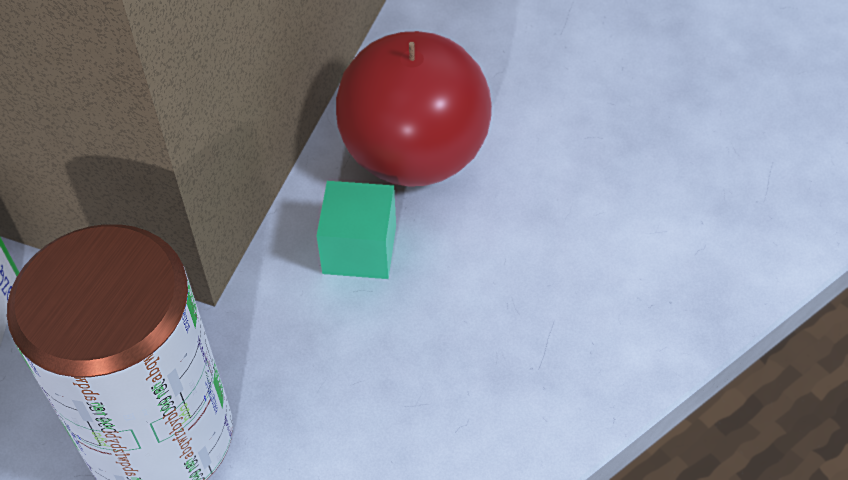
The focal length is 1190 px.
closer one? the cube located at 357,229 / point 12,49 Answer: point 12,49
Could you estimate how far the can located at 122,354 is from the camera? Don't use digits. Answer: four hundred nineteen millimetres
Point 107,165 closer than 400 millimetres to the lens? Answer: nope
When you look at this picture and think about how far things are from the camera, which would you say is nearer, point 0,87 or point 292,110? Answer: point 0,87
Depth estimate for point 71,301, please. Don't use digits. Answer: four hundred thirty-one millimetres
